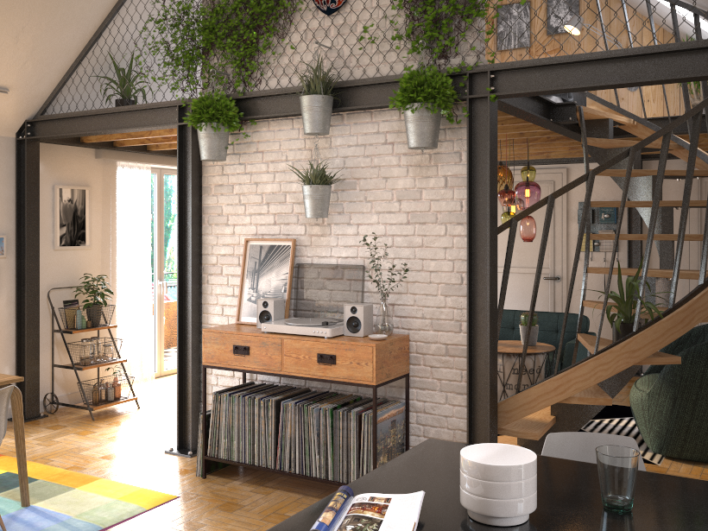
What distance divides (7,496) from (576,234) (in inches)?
256

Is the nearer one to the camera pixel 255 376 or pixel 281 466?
pixel 281 466

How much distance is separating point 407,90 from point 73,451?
138 inches

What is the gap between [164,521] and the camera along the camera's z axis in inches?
167

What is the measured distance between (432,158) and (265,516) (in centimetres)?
227

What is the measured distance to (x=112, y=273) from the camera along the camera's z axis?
24.1ft

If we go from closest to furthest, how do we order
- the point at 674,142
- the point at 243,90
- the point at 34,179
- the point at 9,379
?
the point at 9,379 → the point at 243,90 → the point at 674,142 → the point at 34,179

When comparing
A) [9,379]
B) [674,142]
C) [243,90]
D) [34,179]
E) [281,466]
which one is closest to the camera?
[9,379]

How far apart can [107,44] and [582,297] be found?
13.2 feet

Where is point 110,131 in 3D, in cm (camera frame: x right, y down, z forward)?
(-187, -103, 582)

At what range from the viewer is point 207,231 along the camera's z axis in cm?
546

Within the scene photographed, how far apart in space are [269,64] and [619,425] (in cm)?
400

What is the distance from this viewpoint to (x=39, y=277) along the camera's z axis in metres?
6.45

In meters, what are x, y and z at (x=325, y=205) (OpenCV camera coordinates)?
(-0.18, -0.38, 4.72)

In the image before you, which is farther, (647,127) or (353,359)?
(647,127)

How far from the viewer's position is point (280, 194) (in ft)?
16.8

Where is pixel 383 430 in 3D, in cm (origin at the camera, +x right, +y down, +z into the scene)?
(17, 94, 444)

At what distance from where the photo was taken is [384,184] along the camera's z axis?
4.73m

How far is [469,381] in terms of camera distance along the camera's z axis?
4.41 meters

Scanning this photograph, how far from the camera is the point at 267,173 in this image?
5175 mm

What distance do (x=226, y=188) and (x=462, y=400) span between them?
7.18ft

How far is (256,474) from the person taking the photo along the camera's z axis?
505 cm

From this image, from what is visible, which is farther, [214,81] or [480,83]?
[214,81]
